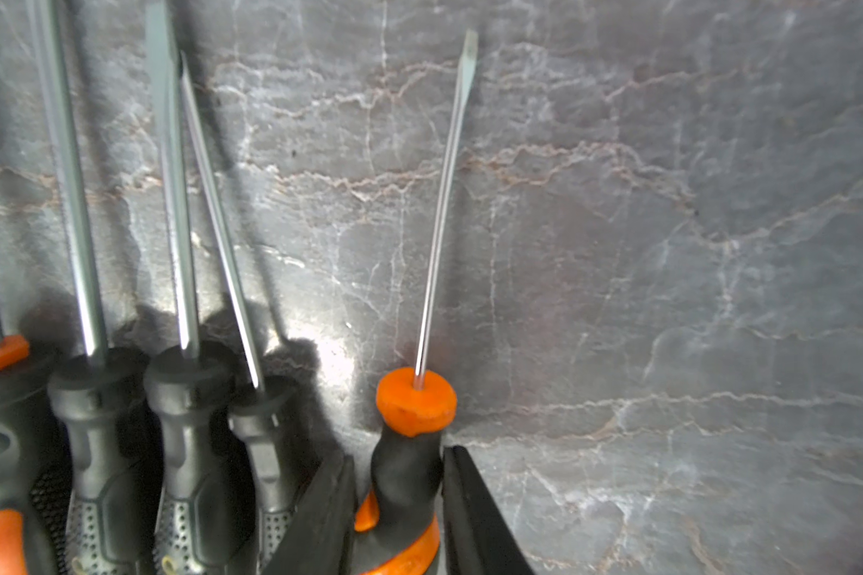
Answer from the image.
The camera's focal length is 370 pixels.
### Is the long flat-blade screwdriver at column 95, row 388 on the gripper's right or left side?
From what I can see, left.

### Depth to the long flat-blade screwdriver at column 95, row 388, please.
Looks like 9.2cm.

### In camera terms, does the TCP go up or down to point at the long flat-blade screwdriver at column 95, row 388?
Go up.

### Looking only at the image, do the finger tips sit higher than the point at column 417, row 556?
Yes.

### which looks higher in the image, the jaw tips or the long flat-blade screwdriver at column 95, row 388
The long flat-blade screwdriver at column 95, row 388 is higher in the image.

